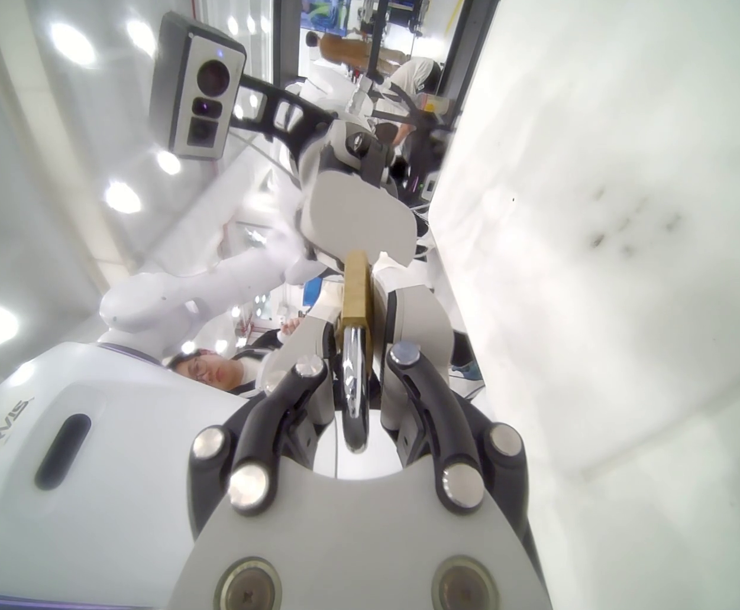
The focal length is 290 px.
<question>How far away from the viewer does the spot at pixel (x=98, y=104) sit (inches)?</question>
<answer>About 104.0 inches from the camera.</answer>
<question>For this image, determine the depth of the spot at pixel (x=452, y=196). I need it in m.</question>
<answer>Approximately 0.451 meters.</answer>
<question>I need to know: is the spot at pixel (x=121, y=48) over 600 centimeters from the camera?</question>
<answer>No</answer>
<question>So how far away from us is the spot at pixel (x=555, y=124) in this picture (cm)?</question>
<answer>The depth is 23.2 centimeters.</answer>
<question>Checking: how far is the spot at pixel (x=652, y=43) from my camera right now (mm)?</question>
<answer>Looks like 146 millimeters.</answer>
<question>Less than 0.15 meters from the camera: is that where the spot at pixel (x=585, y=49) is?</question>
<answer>No</answer>
